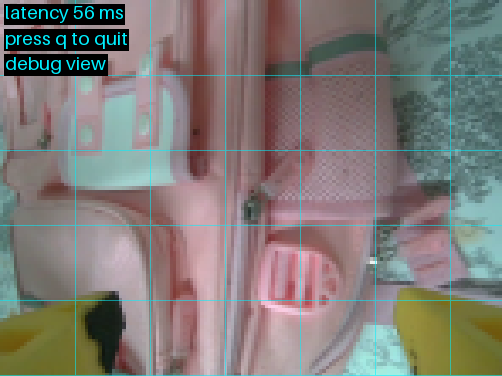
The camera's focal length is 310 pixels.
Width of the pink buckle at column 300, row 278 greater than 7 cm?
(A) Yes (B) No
(B) No

